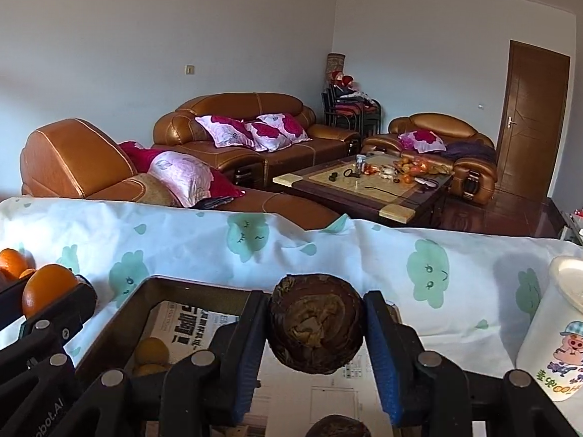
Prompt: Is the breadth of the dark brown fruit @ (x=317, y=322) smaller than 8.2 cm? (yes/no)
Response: Yes

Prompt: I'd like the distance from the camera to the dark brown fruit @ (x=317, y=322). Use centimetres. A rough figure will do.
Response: From the viewpoint of this photo, the dark brown fruit @ (x=317, y=322) is 10 cm away.

